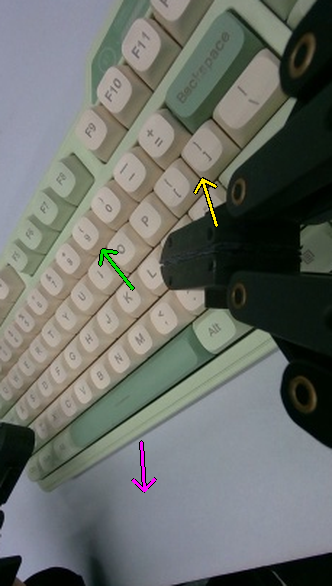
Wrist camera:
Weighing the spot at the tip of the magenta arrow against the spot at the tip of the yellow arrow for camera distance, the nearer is the spot at the tip of the yellow arrow.
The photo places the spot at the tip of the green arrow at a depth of 6 inches.
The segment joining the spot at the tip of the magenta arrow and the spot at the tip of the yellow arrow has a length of 8 inches.
